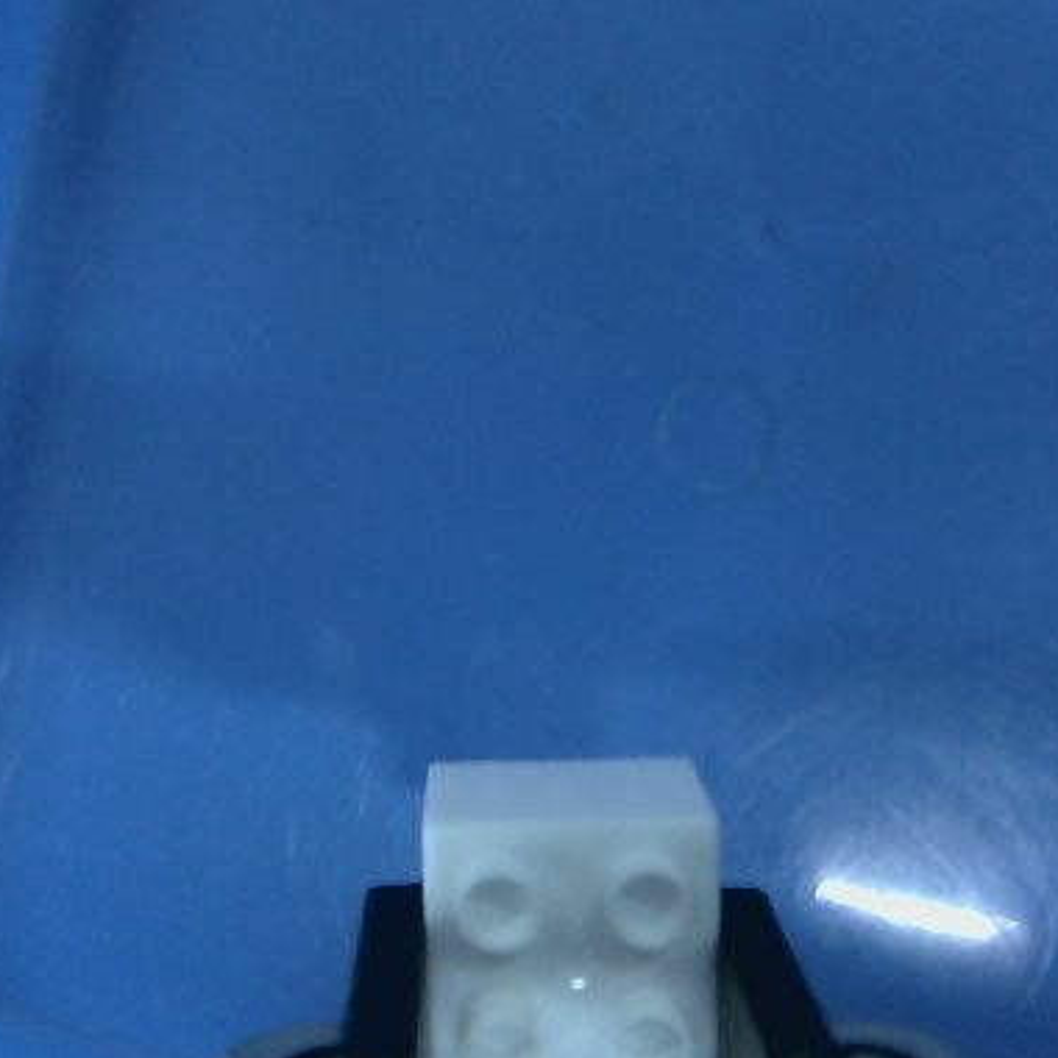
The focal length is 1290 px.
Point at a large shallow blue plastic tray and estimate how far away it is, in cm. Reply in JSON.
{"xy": [363, 304], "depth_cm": 19.1}
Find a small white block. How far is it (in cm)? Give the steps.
Pixel: (566, 870)
Opposite edges: (427, 927), (716, 927)
Span in the image = 716 − 427 = 289 px
Actual span ≈ 3.2 cm
Distance = focal length × actual span ÷ span in the image = 1290 × 3.2 ÷ 289 = 14.3 cm
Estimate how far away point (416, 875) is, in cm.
19.9
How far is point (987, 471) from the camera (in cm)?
18.8
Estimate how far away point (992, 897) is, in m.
0.195
